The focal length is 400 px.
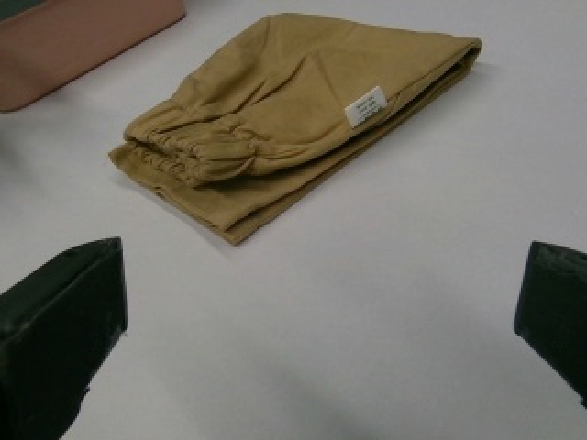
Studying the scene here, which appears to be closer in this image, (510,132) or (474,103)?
(510,132)

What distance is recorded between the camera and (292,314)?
186 mm

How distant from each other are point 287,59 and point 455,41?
4.83 inches

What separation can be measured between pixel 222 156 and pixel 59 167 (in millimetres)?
172

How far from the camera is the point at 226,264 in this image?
8.36 inches

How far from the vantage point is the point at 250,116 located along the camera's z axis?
0.844 feet

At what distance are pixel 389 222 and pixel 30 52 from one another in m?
0.377

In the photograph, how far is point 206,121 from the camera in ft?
0.846

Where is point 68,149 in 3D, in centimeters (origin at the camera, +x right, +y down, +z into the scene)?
(-18.7, -5.9, 32.3)

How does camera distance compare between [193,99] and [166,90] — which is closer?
[193,99]

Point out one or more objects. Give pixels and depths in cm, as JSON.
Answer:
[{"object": "small white label", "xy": [365, 107], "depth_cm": 22.7}, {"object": "cloth", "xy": [290, 114], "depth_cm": 25.9}]

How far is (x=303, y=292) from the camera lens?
192 millimetres

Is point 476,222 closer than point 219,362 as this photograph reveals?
No

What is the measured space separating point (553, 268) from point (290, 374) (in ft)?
0.385

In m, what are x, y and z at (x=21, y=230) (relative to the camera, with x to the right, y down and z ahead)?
(-0.186, 0.007, 0.265)

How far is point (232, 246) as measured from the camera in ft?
0.722

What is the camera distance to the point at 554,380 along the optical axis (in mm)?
148

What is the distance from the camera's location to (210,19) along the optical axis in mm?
460
